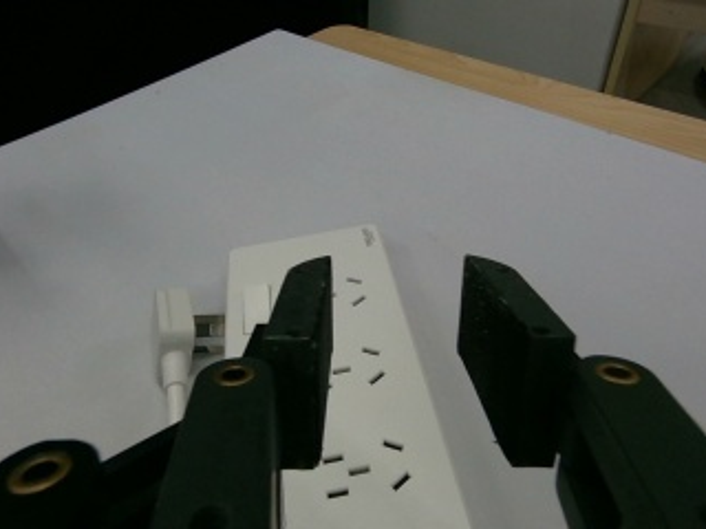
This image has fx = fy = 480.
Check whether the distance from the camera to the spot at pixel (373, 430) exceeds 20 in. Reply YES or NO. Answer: NO.
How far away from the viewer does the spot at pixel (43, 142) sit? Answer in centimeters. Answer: I'd say 43.5 cm.
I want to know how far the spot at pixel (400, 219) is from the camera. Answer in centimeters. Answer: Around 31.1 cm.
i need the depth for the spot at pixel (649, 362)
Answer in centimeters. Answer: Close to 22.1 cm.
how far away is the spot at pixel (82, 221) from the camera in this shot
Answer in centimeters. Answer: 34.2 cm.
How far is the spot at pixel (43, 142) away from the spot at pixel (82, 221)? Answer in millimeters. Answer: I'd say 152 mm.
